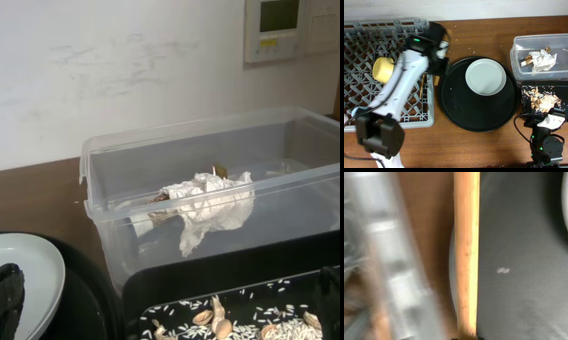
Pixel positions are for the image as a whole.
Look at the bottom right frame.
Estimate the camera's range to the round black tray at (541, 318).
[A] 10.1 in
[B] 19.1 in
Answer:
[A] 10.1 in
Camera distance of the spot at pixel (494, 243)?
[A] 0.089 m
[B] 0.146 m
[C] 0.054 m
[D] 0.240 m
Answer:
[D] 0.240 m
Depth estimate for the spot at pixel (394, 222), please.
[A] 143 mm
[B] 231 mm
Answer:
[B] 231 mm
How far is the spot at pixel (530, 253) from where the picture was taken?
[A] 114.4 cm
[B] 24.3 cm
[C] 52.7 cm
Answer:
[B] 24.3 cm
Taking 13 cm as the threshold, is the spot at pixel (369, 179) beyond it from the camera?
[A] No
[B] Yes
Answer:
[B] Yes
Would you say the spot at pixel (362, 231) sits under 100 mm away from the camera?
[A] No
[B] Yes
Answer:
[A] No
